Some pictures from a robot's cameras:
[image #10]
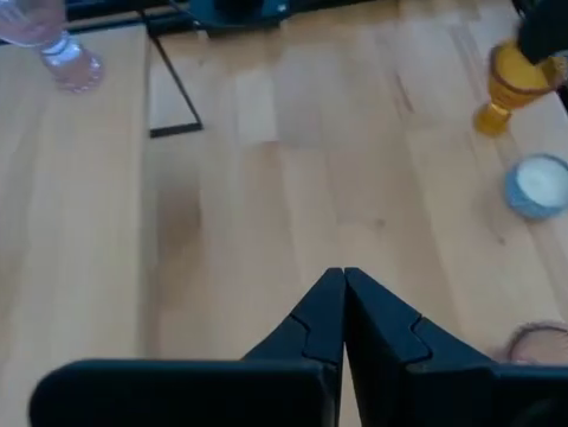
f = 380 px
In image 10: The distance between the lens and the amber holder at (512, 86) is 34.3 cm.
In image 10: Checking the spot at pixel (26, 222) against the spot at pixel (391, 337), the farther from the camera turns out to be the spot at pixel (26, 222).
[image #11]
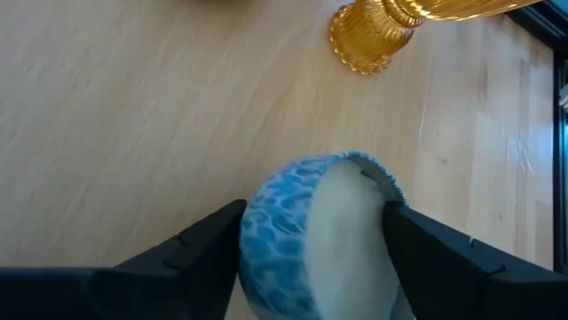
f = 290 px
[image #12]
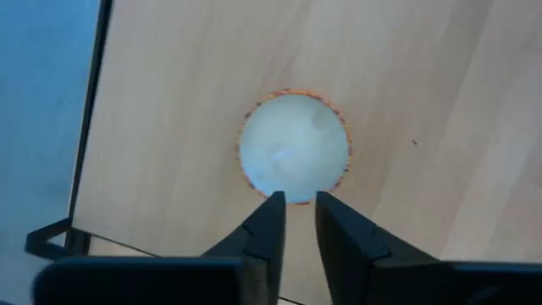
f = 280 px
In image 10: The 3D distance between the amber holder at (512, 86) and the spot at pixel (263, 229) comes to 27.4 cm.
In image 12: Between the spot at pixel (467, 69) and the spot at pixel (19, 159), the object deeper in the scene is the spot at pixel (19, 159).
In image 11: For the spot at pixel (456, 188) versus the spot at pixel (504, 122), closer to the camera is the spot at pixel (456, 188).
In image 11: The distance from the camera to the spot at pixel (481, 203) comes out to 37.3 cm.
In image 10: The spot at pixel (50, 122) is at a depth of 28.8 cm.
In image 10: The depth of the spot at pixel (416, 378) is 5.2 cm.
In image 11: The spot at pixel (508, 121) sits 42.3 cm from the camera.
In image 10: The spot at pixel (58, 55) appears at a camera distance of 28.1 cm.
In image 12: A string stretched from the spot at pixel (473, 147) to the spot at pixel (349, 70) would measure 16.5 cm.
